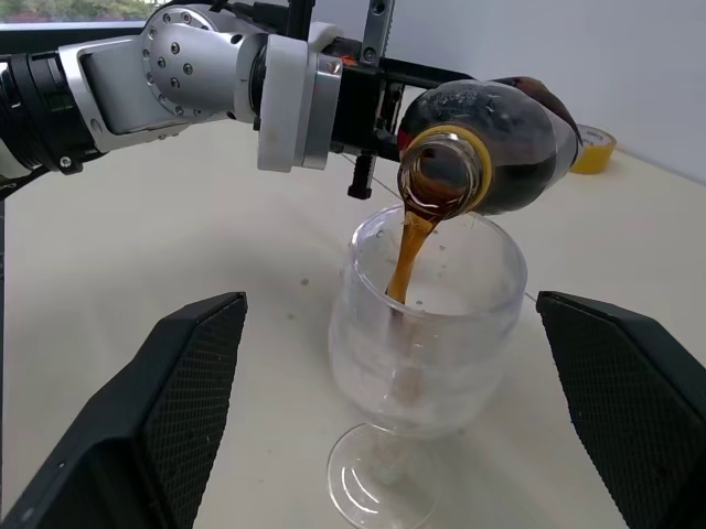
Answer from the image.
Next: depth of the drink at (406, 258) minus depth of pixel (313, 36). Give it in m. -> -0.025 meters
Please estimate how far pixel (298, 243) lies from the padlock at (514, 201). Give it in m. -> Not in frame
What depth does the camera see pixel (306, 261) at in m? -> 0.396 meters
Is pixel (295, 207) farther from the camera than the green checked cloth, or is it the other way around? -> Green checked cloth not found
